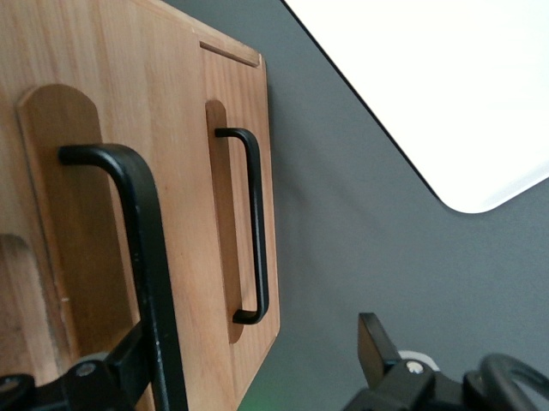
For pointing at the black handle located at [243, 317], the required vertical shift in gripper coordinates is down.
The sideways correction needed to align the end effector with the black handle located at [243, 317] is 0.9 inches to the left.
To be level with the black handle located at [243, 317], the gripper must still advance 5.1 inches.
